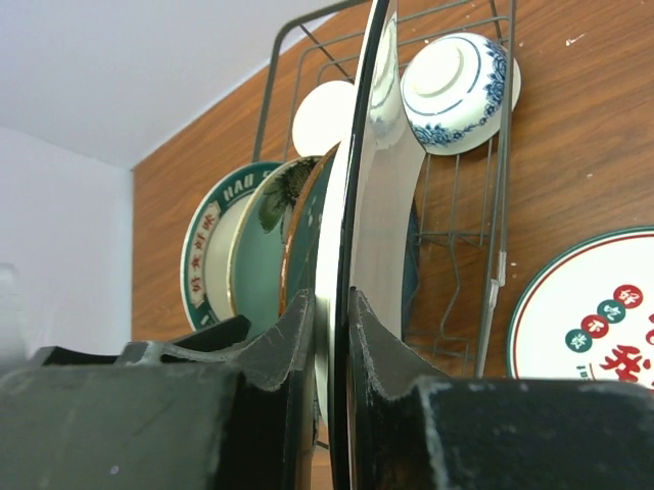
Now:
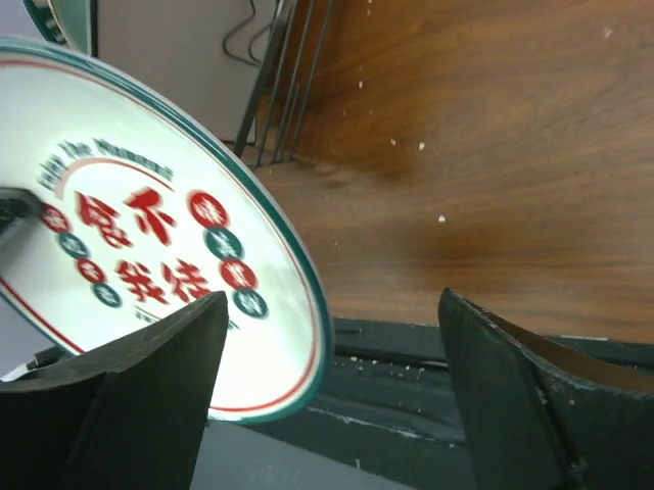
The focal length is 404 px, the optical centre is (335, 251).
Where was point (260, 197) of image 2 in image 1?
moved
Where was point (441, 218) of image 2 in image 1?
out of view
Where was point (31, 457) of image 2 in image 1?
on the gripper
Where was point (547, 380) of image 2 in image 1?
on the gripper
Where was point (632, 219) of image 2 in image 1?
out of view
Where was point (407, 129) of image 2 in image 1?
hidden
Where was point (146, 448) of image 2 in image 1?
on the gripper
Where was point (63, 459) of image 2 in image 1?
on the gripper
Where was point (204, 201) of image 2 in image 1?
moved
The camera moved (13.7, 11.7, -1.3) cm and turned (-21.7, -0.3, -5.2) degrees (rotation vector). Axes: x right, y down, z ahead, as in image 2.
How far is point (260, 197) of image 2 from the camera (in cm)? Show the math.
In image 1: it moved, so can't triangulate
Estimated depth ≈ 12.3 cm
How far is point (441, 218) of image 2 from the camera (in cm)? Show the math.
In image 1: out of view, so can't triangulate
Estimated depth ≈ 33.4 cm
